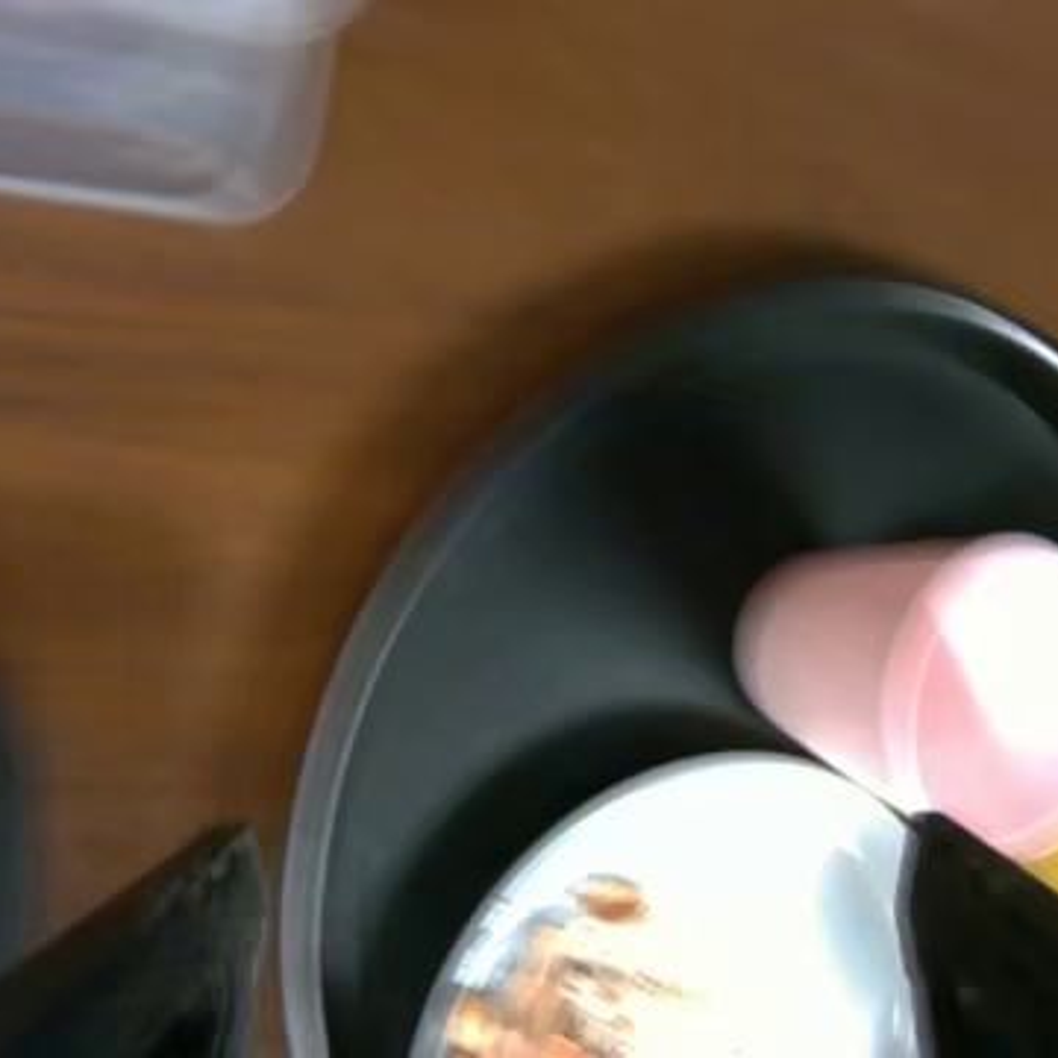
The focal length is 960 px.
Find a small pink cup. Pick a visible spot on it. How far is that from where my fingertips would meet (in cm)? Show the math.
Where the fingertips would meet: pixel (579, 868), depth ≈ 9.5 cm
Small pink cup: pixel (983, 650), depth ≈ 26.6 cm
Ahead = object depth − fingertip depth = 26.6 − 9.5 = 17.1 cm
Right of the fingertips ≈ 11.1 cm
Down from the fingertips ≈ 0.0 cm
Distance = √(ahead² + right² + down²) = √(17.1² + 11.1² + 0.0²) = 20.4 cm
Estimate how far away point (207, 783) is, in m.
0.246
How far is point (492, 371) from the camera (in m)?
0.273
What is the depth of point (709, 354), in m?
0.292
